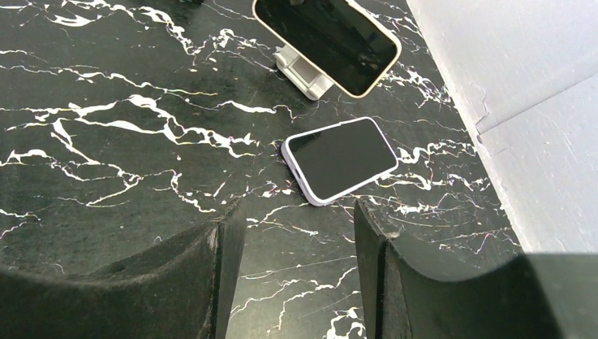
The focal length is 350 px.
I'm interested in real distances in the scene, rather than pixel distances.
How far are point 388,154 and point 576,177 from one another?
0.991 feet

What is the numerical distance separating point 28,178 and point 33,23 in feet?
0.437

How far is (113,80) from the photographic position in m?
0.295

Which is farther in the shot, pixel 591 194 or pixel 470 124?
pixel 470 124

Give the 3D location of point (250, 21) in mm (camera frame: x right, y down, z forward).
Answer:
(-58, -176, 419)

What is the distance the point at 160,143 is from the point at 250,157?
3.13 inches

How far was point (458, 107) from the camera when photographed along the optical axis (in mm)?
616

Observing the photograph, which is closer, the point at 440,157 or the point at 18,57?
the point at 18,57

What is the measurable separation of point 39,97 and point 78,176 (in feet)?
0.220

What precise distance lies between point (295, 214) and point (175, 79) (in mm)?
166

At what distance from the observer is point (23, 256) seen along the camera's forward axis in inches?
8.51

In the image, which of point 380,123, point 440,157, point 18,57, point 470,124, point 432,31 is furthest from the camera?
point 432,31

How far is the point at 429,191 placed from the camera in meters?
0.457

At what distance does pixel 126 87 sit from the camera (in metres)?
0.298

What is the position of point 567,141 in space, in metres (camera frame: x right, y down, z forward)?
(0.398, -0.041, 0.496)

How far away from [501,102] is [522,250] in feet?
0.803

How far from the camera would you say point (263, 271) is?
11.39 inches

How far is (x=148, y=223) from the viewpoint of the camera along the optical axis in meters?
0.260

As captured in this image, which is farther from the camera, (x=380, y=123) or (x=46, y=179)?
(x=380, y=123)

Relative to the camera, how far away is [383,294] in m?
0.082

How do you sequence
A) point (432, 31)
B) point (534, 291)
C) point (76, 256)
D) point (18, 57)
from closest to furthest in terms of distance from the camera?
point (534, 291), point (76, 256), point (18, 57), point (432, 31)

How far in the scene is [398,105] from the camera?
1.680 ft

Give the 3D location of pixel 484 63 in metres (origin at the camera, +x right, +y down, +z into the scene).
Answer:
(0.328, -0.186, 0.597)
